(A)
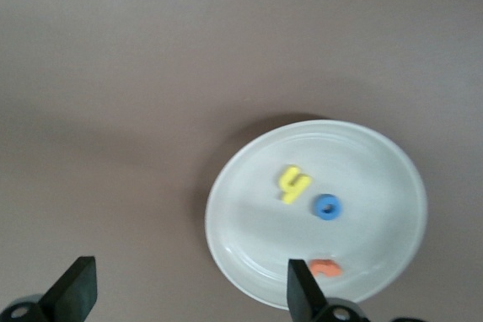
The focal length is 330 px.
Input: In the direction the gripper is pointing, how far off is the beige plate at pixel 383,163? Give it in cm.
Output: 13.2 cm or so.
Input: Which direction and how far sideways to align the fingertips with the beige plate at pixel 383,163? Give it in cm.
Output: 16.2 cm right, roughly.
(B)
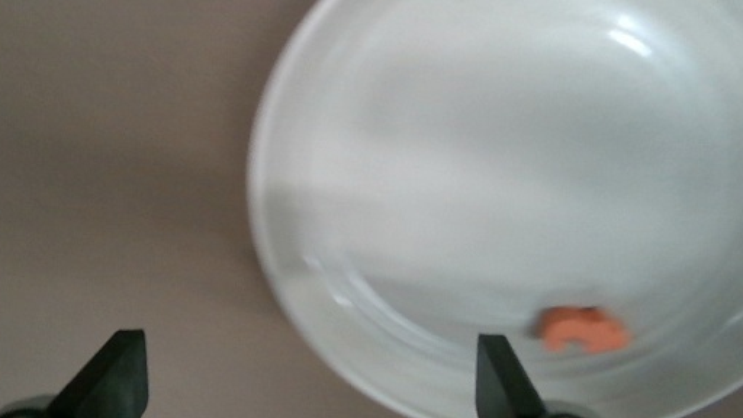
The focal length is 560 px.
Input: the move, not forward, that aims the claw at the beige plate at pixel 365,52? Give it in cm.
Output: Adjust 1.5 cm right and 8.6 cm up.
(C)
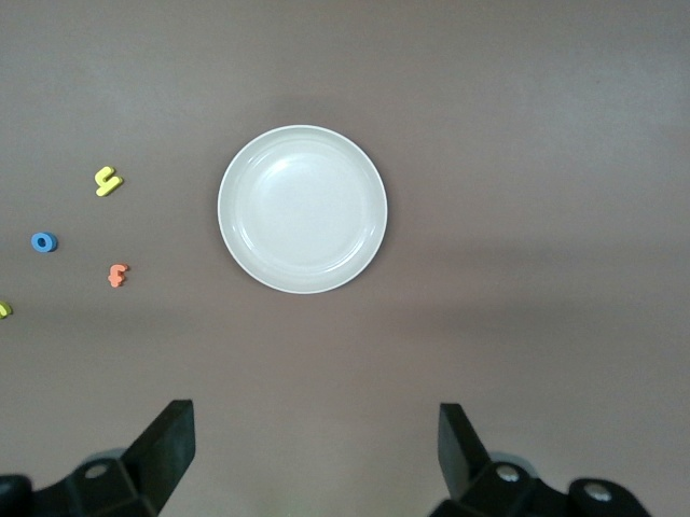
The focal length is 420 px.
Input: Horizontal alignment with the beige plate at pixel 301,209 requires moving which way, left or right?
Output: Pretty sure it's left.
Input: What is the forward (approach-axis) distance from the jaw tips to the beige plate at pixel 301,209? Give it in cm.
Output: 35.7 cm along the approach axis.
